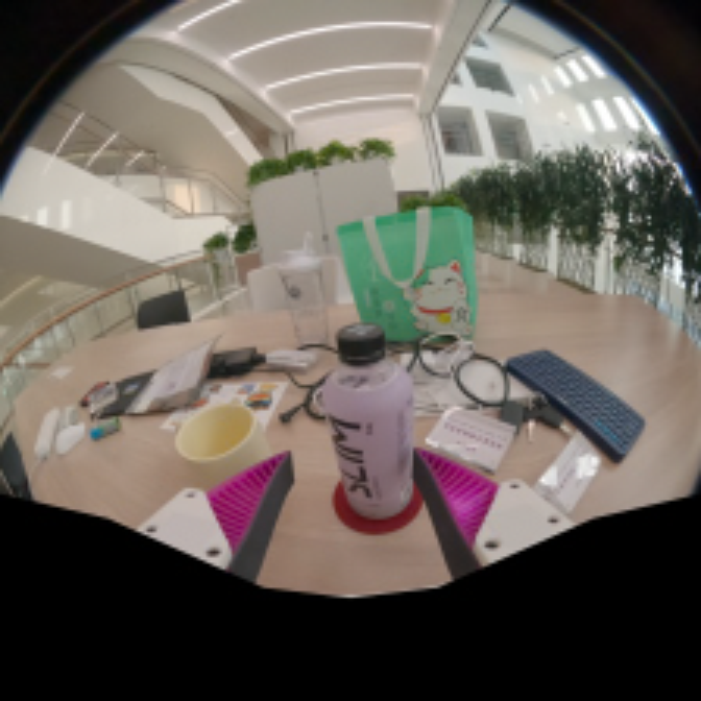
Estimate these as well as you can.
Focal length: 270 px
the depth at the dark keyboard-like slab? Reply in plain English.
Answer: Close to 28.2 cm.
distance camera the spot at pixel (546, 330)
Reply in plain English.
Answer: The spot at pixel (546, 330) sits about 52.9 cm away.
distance from camera to the yellow cup? Reply in plain English.
Answer: It's 28.5 cm away.
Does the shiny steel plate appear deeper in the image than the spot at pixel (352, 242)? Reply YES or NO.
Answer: I can't see the shiny steel plate here.
Distance of the green bag from the lens? Reply in plain English.
Answer: I'd estimate 47.5 cm.
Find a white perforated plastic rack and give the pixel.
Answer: This photo doesn't show any white perforated plastic rack.
